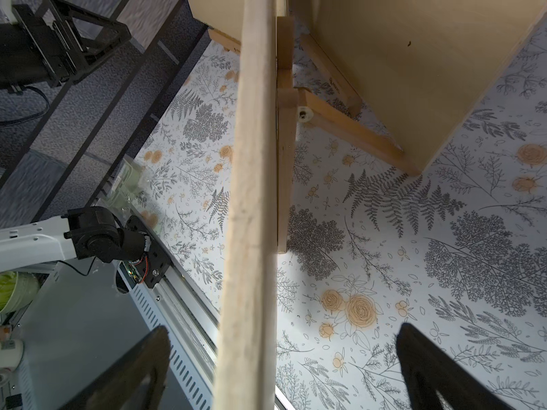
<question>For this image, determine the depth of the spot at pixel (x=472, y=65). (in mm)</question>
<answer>193 mm</answer>
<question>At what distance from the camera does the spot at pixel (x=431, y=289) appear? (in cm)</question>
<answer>28.1 cm</answer>
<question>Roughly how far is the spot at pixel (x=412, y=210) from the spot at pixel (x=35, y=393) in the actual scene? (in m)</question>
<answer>0.890 m</answer>
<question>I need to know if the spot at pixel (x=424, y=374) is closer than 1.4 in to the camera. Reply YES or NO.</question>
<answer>NO</answer>
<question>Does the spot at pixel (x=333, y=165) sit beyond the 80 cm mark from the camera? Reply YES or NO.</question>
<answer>NO</answer>
